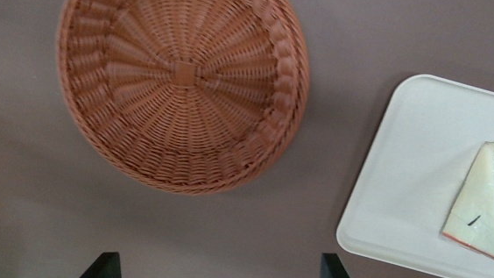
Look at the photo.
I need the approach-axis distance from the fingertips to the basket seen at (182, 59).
About 0.278 m.
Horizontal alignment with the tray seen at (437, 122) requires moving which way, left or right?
Right, I think.
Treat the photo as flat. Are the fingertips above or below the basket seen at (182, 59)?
In the photo, the fingertips are below the basket seen at (182, 59).
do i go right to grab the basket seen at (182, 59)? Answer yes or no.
No
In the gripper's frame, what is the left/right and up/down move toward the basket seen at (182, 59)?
You'd move 0.067 m left and 0.119 m up.
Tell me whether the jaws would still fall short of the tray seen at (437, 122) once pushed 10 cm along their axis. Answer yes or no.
Yes
